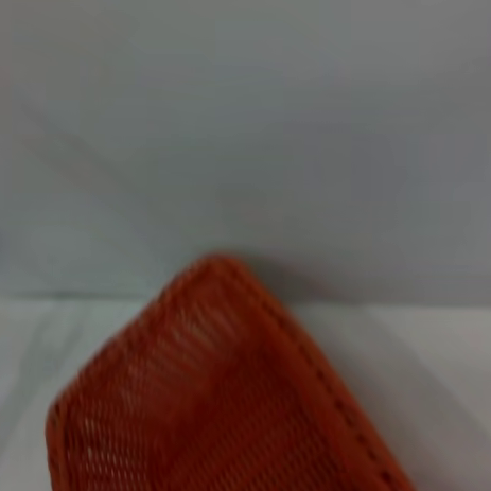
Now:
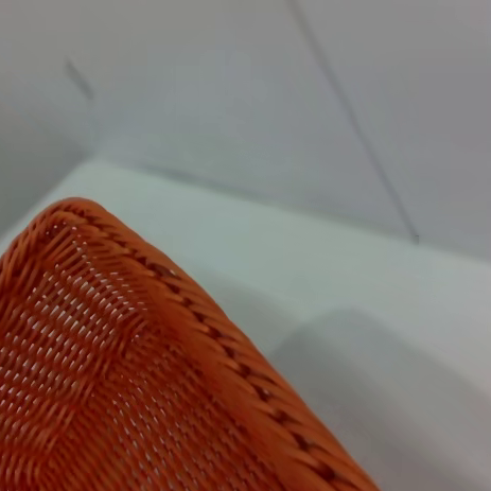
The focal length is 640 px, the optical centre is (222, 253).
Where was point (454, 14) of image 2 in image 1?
[192, 140]
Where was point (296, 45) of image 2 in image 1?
[100, 176]
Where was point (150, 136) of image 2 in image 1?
[22, 264]
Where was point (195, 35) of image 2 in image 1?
[22, 183]
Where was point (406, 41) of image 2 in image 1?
[172, 162]
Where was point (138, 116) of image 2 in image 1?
[6, 250]
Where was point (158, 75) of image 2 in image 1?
[8, 217]
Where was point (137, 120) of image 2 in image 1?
[6, 254]
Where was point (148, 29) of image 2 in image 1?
out of view
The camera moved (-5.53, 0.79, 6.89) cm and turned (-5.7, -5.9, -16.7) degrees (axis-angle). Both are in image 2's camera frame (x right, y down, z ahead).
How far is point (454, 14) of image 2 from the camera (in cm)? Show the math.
Match in image 1: (192, 140)
Lens distortion: small
With the camera's turn undone = (192, 140) rotated by (5.7, 5.9, 16.7) degrees = (301, 79)
Parallax in x = 301 − 454 = -153 px
Pixels from centre = 301 − 222 = 79 px
Depth = (focal length × move right − pixels from centre × move ahead) ÷ parallax = (640 × (-5.53) − 79 × 6.89) ÷ (-153) = (-3539.2 − 544.31) ÷ (-153) = -4083.51 ÷ (-153) = 26.7 cm
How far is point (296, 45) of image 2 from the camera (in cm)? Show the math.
Match in image 1: (100, 176)
Lens distortion: small
With the camera's turn undone = (100, 176) rotated by (5.7, 5.9, 16.7) degrees = (201, 90)
Parallax in x = 201 − 296 = -95 px
Pixels from centre = 201 − 222 = -21 px
Depth = (focal length × move right − pixels from centre × move ahead) ÷ parallax = (640 × (-5.53) − (-21) × 6.89) ÷ (-95) = (-3539.2 − (-144.69)) ÷ (-95) = -3394.51 ÷ (-95) = 35.7 cm
